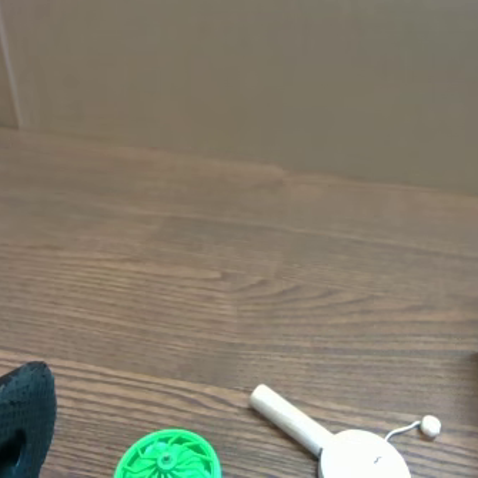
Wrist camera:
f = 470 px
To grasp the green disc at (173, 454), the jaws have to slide left.
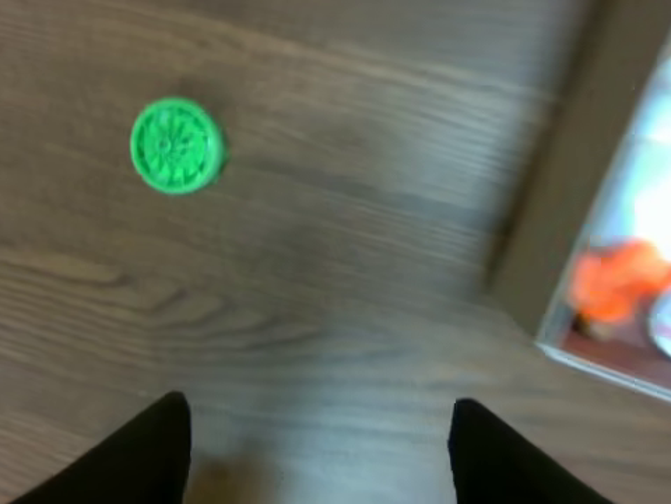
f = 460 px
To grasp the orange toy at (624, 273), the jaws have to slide right.
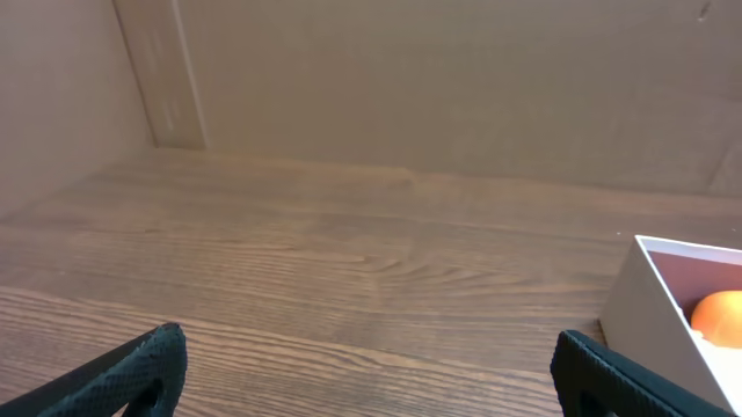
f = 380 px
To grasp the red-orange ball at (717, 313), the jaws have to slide right.
